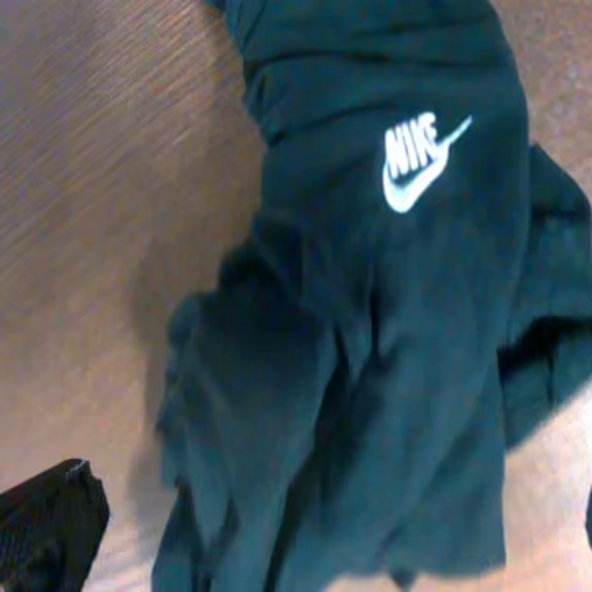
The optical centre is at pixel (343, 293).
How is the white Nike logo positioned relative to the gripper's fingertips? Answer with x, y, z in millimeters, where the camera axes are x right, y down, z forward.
[22, -82, 75]
